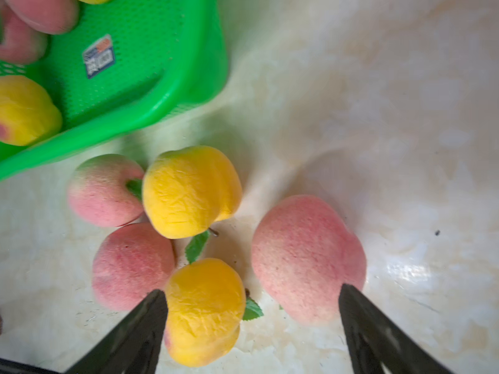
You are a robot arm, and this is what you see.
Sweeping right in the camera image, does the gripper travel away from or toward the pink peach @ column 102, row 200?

away from

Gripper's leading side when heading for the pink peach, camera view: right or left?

left

